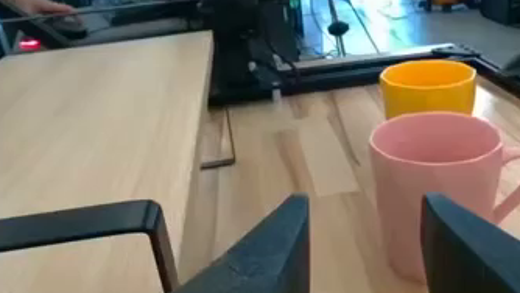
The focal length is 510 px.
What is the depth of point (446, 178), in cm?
31.4
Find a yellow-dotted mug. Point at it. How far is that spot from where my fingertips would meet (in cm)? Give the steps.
Where the fingertips would meet: at (368, 214), depth ~ 10.9 cm
Yellow-dotted mug: at (414, 92), depth ~ 44.2 cm
Ahead = object depth - fingertip depth = 44.2 - 10.9 = 33.3 cm
Right of the fingertips ~ 7.3 cm
Down from the fingertips ~ -5.0 cm
Distance = sqrt(ahead**2 + right**2 + down**2) = sqrt(33.3**2 + 7.3**2 + (-5.0)**2) = 34.5 cm
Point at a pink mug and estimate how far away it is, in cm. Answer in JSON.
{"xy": [442, 148], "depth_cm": 38.3}
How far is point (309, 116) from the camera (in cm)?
64.9
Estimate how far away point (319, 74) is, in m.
0.799
